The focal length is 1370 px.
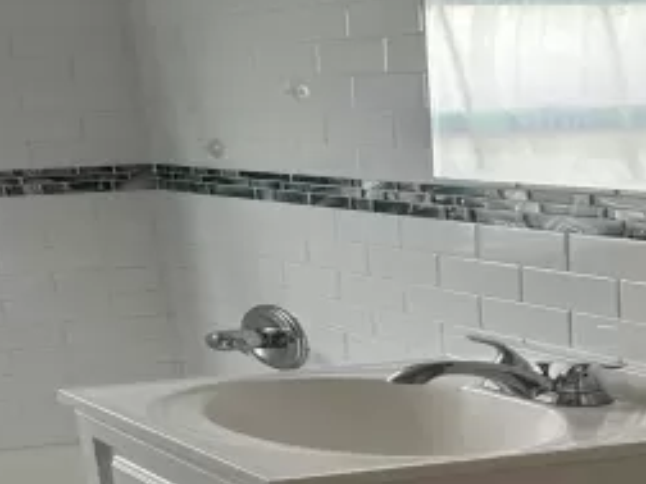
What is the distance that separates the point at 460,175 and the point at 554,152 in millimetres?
236

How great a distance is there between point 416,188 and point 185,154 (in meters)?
0.97

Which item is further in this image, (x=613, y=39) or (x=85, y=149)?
(x=85, y=149)

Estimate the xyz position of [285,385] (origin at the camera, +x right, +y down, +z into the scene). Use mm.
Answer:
(-63, 237, 2259)

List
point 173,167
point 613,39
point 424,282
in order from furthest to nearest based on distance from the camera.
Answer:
point 173,167 > point 424,282 > point 613,39

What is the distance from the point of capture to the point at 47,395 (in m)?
3.52

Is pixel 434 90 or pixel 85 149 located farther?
pixel 85 149

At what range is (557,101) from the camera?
2.17 meters

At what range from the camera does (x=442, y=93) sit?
7.86ft

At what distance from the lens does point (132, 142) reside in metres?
3.54

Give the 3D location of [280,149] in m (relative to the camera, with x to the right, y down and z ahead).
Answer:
(-0.09, -0.20, 2.95)

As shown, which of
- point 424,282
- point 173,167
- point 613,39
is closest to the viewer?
point 613,39

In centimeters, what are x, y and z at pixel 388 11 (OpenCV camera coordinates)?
(12, -42, 255)

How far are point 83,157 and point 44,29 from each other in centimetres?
34

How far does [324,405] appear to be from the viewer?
2264 millimetres

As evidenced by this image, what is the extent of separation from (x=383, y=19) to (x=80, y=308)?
136cm

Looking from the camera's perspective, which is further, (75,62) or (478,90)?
(75,62)

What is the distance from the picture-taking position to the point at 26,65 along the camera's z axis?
3.41 meters

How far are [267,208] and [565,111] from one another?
103 centimetres

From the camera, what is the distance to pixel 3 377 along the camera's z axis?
3470mm

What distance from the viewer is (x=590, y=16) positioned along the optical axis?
2083mm

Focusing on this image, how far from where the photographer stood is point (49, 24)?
3.42m

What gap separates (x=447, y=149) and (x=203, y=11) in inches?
37.9
